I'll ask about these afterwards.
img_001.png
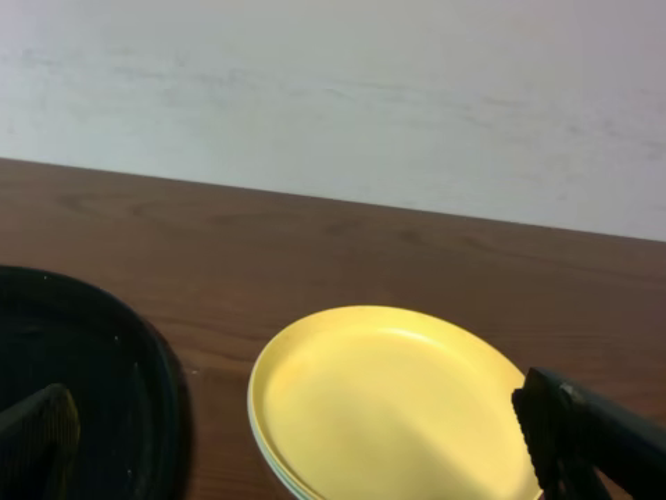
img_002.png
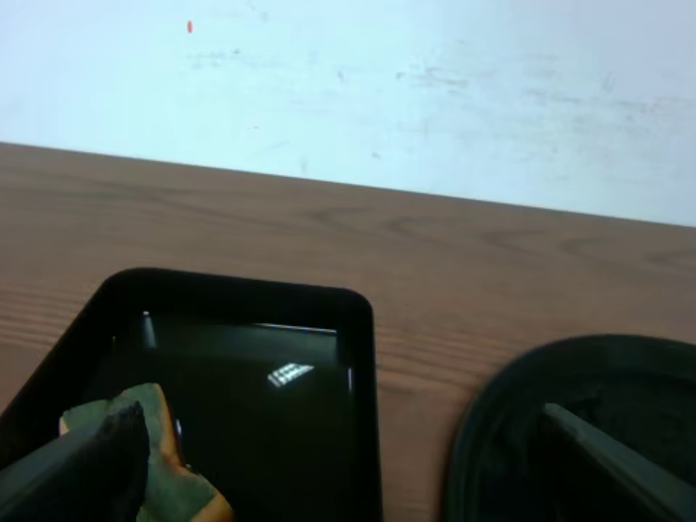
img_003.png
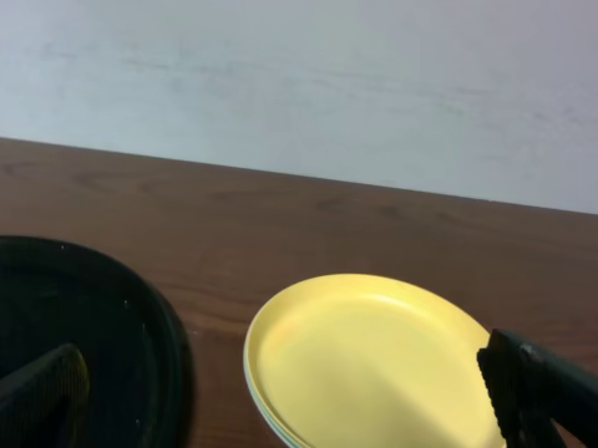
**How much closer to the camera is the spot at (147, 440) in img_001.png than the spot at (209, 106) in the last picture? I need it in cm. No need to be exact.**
31 centimeters.

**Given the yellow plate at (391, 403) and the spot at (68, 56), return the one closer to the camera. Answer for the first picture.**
The yellow plate at (391, 403).

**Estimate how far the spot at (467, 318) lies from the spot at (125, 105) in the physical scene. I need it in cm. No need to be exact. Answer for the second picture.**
46 centimeters.

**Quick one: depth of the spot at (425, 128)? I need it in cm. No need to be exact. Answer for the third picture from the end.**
58 centimeters.

